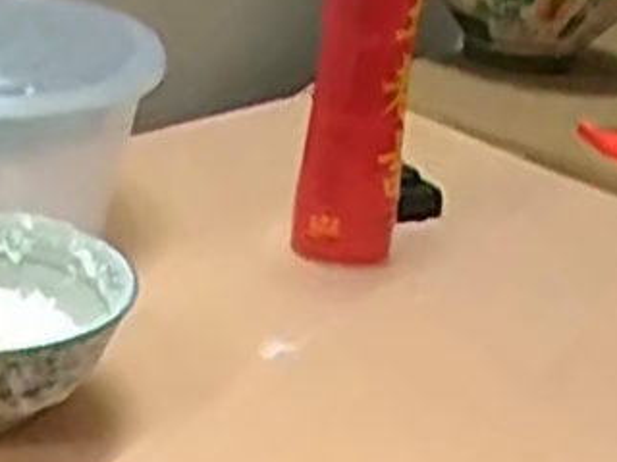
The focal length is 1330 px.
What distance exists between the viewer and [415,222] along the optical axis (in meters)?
0.909

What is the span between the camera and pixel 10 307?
643 mm

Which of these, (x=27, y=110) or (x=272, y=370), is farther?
(x=27, y=110)

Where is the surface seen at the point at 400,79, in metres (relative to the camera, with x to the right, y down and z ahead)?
(0.052, -0.087, 0.769)

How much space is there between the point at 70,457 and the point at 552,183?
44.1 centimetres

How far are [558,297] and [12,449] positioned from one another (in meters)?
0.313

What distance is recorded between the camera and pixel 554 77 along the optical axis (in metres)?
1.385

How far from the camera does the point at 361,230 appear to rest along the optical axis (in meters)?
0.809

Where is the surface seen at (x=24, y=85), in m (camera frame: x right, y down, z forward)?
(-0.160, -0.082, 0.754)

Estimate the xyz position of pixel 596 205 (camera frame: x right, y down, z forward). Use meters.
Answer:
(0.193, -0.017, 0.896)

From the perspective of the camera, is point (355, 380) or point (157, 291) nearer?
point (355, 380)

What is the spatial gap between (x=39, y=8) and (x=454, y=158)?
1.073ft

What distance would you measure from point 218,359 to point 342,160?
175 mm

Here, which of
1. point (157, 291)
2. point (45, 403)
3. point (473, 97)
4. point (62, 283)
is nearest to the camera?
point (45, 403)

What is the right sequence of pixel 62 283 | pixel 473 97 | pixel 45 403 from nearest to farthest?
pixel 45 403 → pixel 62 283 → pixel 473 97

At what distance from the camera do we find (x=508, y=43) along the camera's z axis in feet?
4.007

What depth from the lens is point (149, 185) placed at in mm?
838

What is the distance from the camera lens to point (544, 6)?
119.9 centimetres

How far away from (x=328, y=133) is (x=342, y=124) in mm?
12

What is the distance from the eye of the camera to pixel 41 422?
1.917 feet

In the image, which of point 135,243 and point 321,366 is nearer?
point 321,366

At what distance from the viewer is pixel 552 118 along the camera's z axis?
3.434ft
